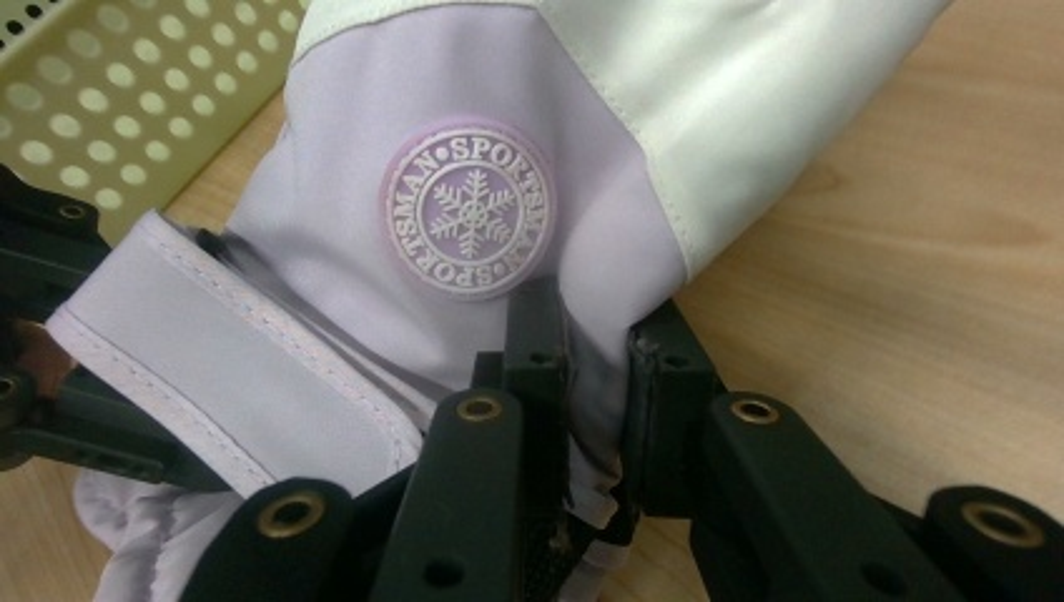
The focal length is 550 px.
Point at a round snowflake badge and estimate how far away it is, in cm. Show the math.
Position in the image: (470, 206)
Edge pixels: (387, 211), (553, 211)
Apparent size = 553 - 387 = 166 px
Real size ≈ 2.7 cm
Depth = focal length * real size / apparent size = 550 * 2.7 / 166 = 8.9 cm
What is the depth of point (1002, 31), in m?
0.176
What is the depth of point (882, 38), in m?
0.079
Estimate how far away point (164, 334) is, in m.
0.088
